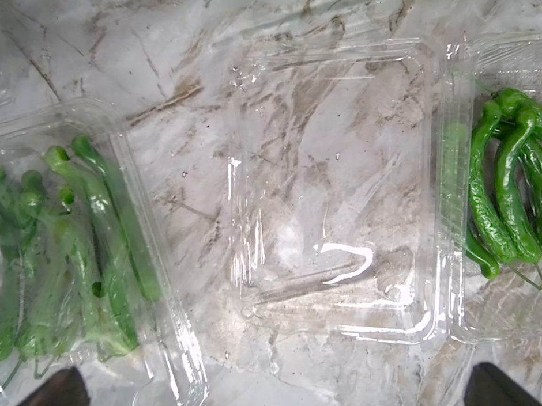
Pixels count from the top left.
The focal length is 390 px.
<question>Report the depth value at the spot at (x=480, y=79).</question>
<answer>approximately 25.6 centimeters</answer>
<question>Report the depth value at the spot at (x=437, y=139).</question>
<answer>approximately 26.4 centimeters</answer>
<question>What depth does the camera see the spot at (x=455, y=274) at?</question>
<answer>approximately 28.8 centimeters</answer>
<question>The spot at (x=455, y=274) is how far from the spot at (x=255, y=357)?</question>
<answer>approximately 15.6 centimeters</answer>
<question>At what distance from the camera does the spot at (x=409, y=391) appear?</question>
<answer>approximately 30.7 centimeters</answer>
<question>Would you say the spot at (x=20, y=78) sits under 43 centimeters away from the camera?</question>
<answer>yes</answer>
